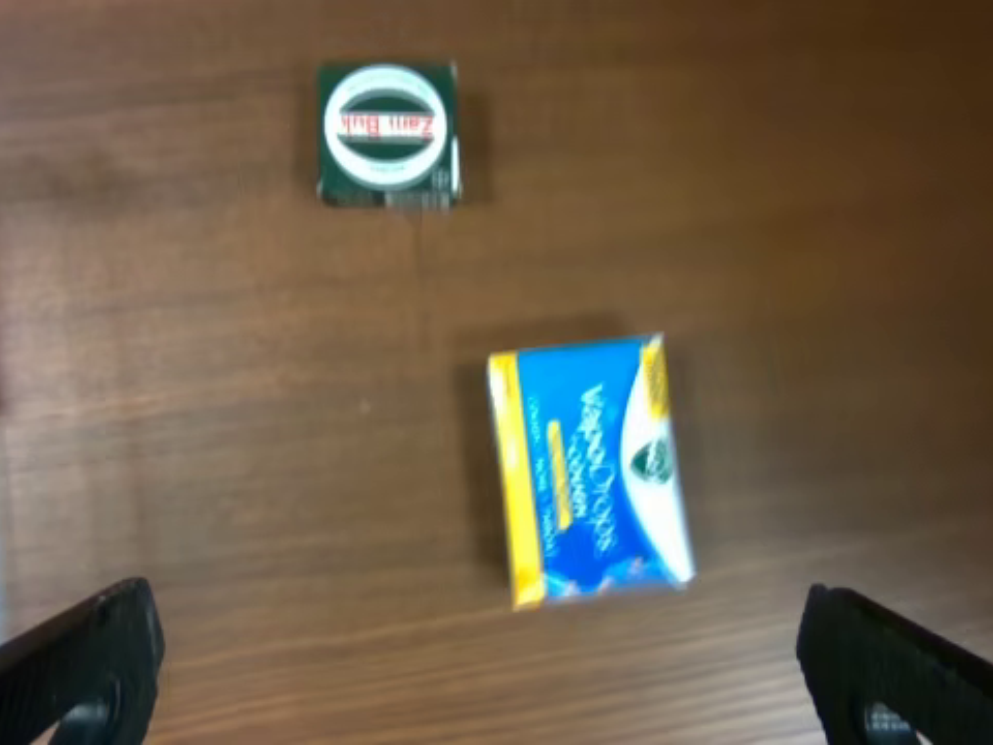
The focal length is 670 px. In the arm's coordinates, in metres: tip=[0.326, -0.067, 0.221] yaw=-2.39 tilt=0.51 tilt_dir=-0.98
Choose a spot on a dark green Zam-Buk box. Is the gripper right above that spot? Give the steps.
Dark green Zam-Buk box: pixel (389, 164)
Spot straight below the gripper: (455, 478)
Gap right in the picture ≈ -0.033 m
Gap up in the picture ≈ 0.147 m
Picture right, in the arm's axes = (cos(yaw), sin(yaw)) = (cos(-2.39), sin(-2.39)) = (-0.731, -0.683)
Picture up, in the arm's axes = (-sin(yaw), cos(yaw)) = (0.683, -0.731)
Move = gap right × picture right + gap up × picture up = -0.033 × (-0.731, -0.683) + 0.147 × (0.683, -0.731) = (0.125, -0.085) m
New position = tip + move = (0.326, -0.067) + (0.125, -0.085) = (0.451, -0.152) m
Distance to move = √(0.125² + (-0.085)²) = 0.151 m
Lined up (within 0.02 m)? 0.151 ≥ 0.02, so no
